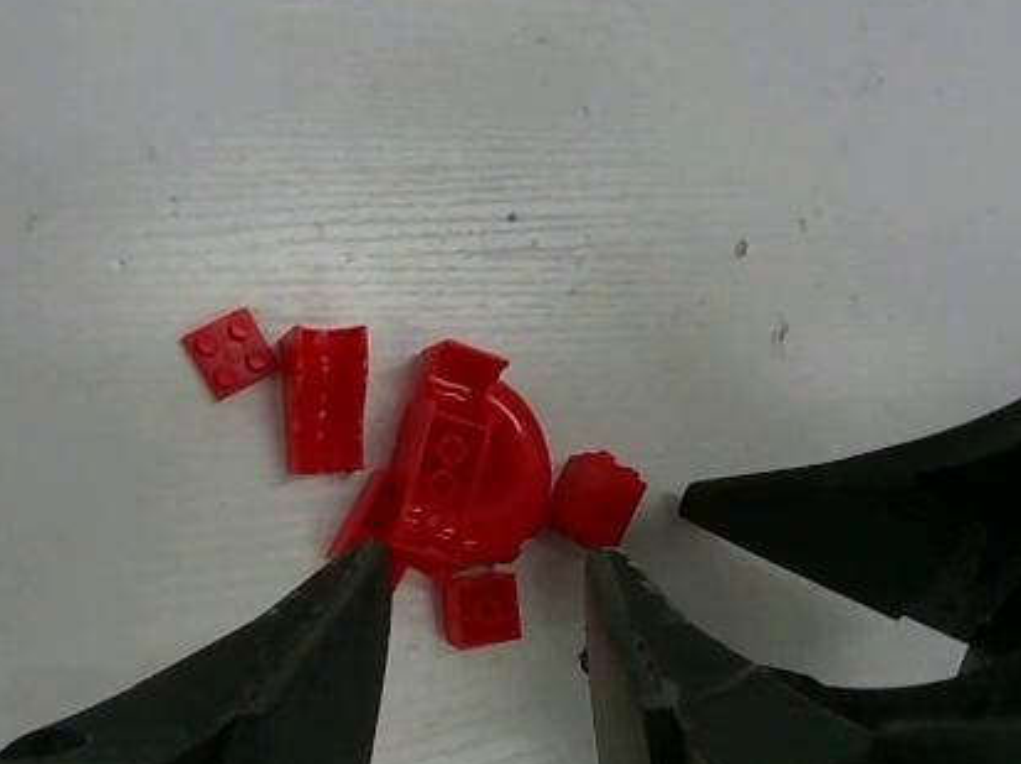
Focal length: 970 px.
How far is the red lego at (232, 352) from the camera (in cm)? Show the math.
True size ≈ 1.5 cm
Edge pixels: (198, 370), (262, 338)
Apparent size = √((262 − 198)² + (370 − 338)²) = 72 px
Distance from the camera = focal length × true size ÷ apparent size = 970 × 1.5 ÷ 72 = 20.2 cm
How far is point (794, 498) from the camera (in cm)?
22.9
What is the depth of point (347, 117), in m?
0.228
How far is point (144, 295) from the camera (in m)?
0.208
